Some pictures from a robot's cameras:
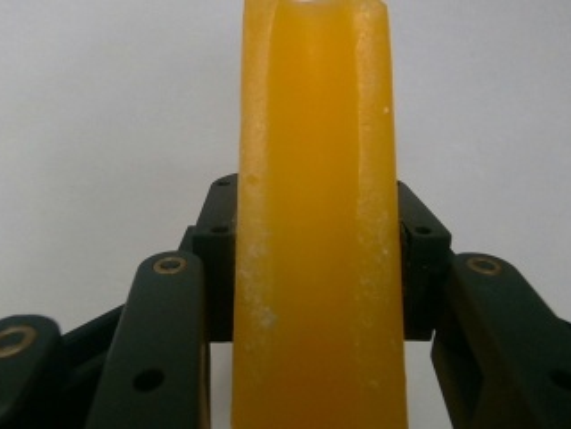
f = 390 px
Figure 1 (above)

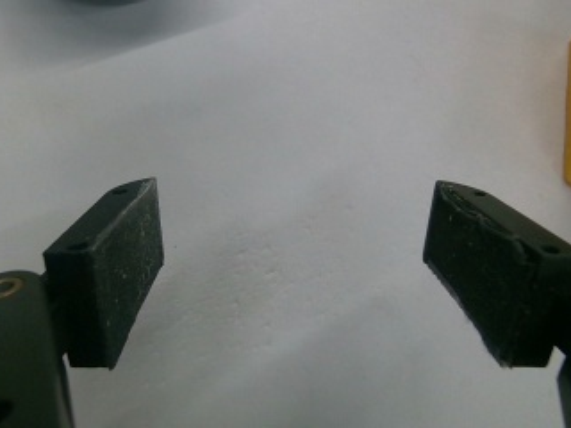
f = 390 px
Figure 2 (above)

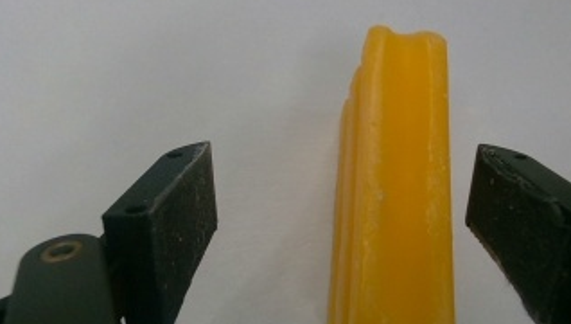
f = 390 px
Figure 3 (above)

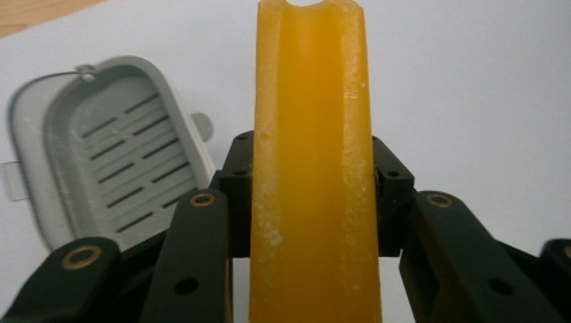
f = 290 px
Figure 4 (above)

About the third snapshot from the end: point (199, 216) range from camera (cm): 14.0
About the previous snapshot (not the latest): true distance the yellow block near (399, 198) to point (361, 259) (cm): 2.3
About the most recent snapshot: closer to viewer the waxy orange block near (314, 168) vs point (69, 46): waxy orange block near (314, 168)
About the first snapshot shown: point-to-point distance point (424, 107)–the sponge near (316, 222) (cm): 14.3
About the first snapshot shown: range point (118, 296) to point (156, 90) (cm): 9.5
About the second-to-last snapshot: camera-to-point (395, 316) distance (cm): 10.6
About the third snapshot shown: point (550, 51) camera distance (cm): 21.4
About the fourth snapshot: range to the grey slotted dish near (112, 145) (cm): 17.6
